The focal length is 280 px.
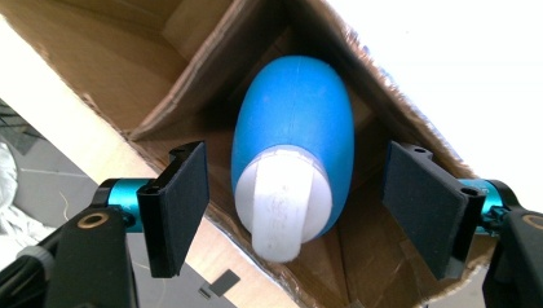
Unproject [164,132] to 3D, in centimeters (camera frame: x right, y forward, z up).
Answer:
(-5.5, 14.3, 1.1)

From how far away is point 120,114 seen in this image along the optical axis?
13.1cm

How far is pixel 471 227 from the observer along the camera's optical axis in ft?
0.229

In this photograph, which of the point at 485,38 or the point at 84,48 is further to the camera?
the point at 485,38

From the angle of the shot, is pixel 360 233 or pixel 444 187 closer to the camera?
pixel 444 187

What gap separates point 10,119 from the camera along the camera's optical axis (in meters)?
1.091

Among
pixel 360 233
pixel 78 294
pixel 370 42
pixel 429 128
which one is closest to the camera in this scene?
pixel 78 294

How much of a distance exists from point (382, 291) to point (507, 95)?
0.700ft

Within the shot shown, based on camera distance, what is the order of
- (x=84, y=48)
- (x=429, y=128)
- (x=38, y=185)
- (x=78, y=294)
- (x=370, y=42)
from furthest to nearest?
(x=38, y=185)
(x=370, y=42)
(x=84, y=48)
(x=429, y=128)
(x=78, y=294)

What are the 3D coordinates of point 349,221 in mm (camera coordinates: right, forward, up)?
(69, 248, -60)

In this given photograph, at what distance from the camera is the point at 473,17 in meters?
0.235

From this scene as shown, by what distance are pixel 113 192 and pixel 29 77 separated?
35.9cm

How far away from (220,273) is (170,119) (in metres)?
0.296

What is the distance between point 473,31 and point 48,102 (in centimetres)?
45.2

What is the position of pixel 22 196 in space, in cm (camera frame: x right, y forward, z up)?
(-106.5, 118.3, -18.0)

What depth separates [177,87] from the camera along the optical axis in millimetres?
112

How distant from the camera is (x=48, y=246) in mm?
65

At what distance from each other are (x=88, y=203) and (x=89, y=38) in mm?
1220

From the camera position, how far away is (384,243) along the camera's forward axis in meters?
0.188

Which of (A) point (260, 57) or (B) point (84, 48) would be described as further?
(A) point (260, 57)

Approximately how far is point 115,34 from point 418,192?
205mm

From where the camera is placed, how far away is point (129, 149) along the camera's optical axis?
0.330m

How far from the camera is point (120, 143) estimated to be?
0.330m
